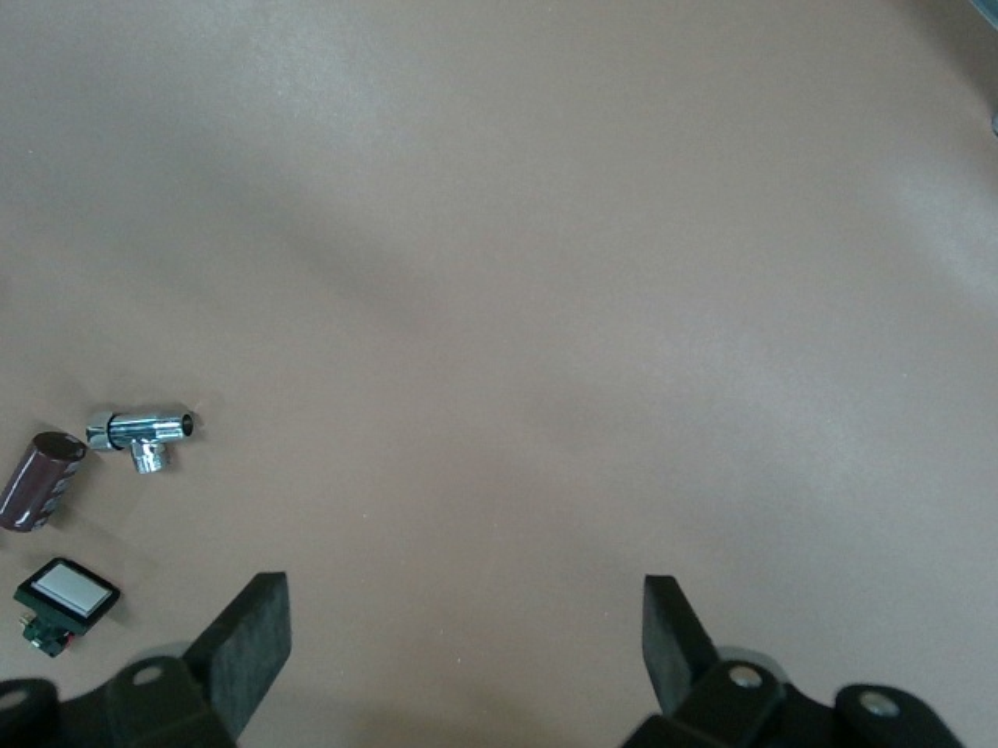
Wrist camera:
what in-plane offset gets the end effector aligned with the chrome fitting near (x=145, y=435) in the wrist cam view
Answer in a sentence.
Answer: Shift 8.5 in to the left and 0.4 in up.
I need to know whether the brown cylinder near (x=42, y=480) is less than 7 in from the hand's fingertips. Return a boolean.
Answer: False
Compute the distance along the gripper's forward axis from the finger tips to the chrome fitting near (x=145, y=435). Tell me briefly.
Answer: Still 8.4 in.
